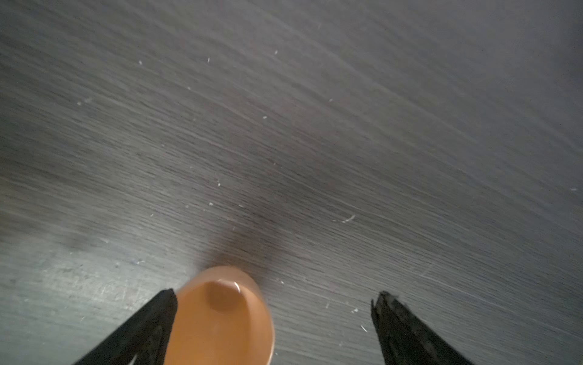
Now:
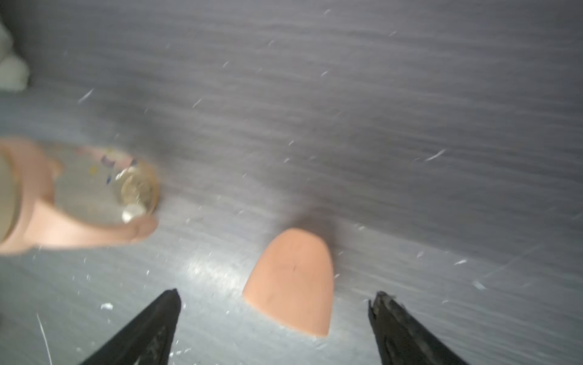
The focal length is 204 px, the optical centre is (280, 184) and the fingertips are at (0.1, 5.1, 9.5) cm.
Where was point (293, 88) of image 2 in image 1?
[228, 125]
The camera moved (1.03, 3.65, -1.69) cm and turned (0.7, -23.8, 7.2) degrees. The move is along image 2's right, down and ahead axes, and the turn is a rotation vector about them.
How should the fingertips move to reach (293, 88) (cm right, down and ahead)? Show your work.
In image 1: (228, 125)
Lens distortion: small, but non-square pixels can throw off triangulation
Depth by eye ≈ 17.2 cm
Right of the camera ≈ 1.1 cm
Down from the camera ≈ -7.5 cm
Offset = (right, down, depth) − fingertips = (1.1, -7.5, 17.2) − (0.1, 5.1, 9.5) = (1.0, -12.6, 7.7) cm
Between the fingers? no
